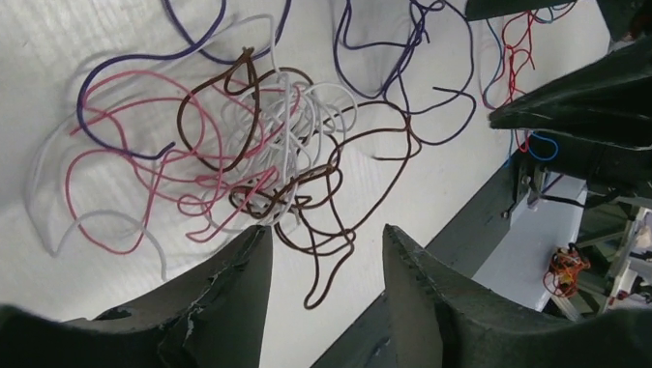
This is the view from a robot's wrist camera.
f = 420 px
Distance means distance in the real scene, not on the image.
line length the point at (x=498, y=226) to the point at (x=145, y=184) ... 0.492 metres.
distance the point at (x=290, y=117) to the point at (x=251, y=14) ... 0.061 metres.
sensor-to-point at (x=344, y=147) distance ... 0.285 metres.
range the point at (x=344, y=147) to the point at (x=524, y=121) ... 0.114 metres.
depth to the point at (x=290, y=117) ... 0.242 metres.
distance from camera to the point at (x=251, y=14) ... 0.204 metres.
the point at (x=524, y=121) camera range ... 0.222 metres.
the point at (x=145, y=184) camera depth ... 0.192 metres.
